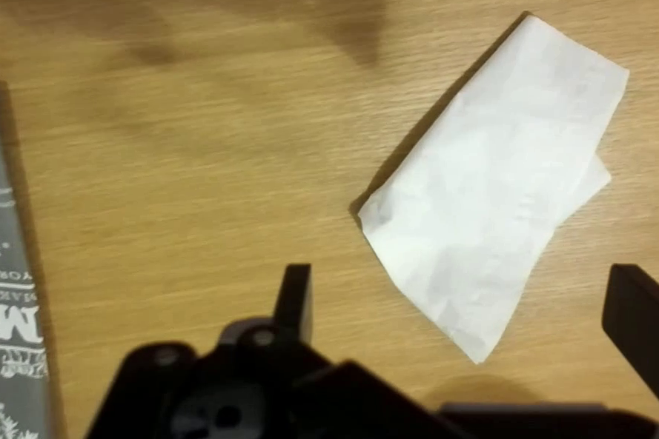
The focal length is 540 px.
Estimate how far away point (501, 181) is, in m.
0.304
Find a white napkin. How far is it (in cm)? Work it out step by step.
Pixel: (500, 172)
Edges: (411, 301), (586, 47)
Size in pixels = sqrt((586 - 411)**2 + (301 - 47)**2) = 308 px
Actual size ~ 16.9 cm
Depth = focal length * actual size / size in pixels = 540 * 16.9 / 308 = 29.6 cm
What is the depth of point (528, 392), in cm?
37.2
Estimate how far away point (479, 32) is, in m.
0.272
